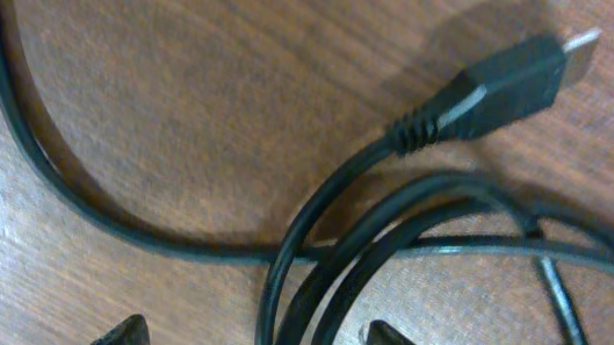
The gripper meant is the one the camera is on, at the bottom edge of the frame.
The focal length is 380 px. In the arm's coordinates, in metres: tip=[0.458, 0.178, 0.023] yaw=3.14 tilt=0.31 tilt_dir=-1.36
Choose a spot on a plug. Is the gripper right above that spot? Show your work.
Plug: at (507, 87)
Spot straight below the gripper: (265, 297)
Offset right in the image ~ 0.063 m
Offset up in the image ~ 0.063 m
Image right, in the arm's axes = (cos(yaw), sin(yaw)) = (cos(3.14), sin(3.14)) = (-1.000, 0.002)
Image up, in the arm's axes = (-sin(yaw), cos(yaw)) = (-0.002, -1.000)
Move = offset right * image right + offset up * image up = 0.063 * (-1.000, 0.002) + 0.063 * (-0.002, -1.000) = (-0.063, -0.063) m
Target = tip + move = (0.458, 0.178) + (-0.063, -0.063) = (0.395, 0.115) m
Length of the move = sqrt((-0.063)**2 + (-0.063)**2) = 0.089 m
Lined up (within 0.02 m)? 0.089 >= 0.02, so no
